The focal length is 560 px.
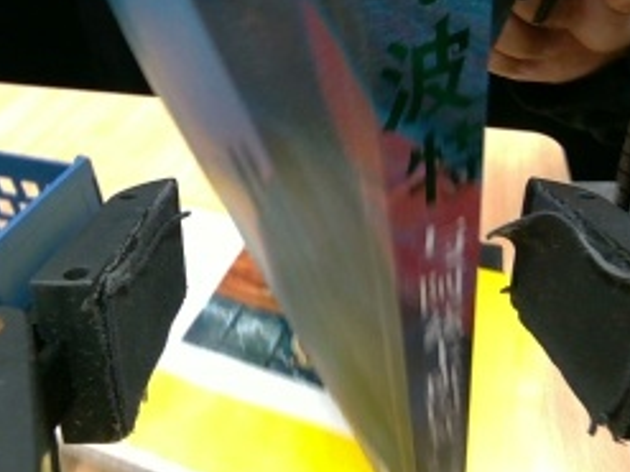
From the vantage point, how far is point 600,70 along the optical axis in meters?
0.29

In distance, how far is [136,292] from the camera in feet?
0.28

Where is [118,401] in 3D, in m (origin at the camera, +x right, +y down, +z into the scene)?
(-0.028, 0.024, 0.080)

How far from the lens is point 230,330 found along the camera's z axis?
0.838 feet

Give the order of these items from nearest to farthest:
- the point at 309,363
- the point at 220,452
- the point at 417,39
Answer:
the point at 417,39 < the point at 220,452 < the point at 309,363

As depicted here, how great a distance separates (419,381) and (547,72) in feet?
0.74

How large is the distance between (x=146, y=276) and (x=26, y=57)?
156.5cm

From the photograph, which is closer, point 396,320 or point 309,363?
point 396,320

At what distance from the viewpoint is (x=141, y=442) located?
8.54 inches

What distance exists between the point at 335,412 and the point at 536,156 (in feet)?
1.06

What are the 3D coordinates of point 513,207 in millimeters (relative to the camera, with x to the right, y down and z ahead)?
(146, -21, 407)

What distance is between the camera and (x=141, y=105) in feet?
1.76

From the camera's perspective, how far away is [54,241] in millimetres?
279

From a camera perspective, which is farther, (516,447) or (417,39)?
(516,447)

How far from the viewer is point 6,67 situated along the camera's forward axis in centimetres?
142.2

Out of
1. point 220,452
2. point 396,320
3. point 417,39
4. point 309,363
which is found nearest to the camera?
point 417,39

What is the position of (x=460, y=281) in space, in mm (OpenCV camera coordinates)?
(27, 9, 104)

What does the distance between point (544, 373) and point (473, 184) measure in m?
0.23

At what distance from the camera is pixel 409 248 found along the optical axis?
9.2 cm

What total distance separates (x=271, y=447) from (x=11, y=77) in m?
1.54

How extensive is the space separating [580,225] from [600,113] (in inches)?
10.54

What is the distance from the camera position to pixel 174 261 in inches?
3.98

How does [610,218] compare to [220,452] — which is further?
[220,452]
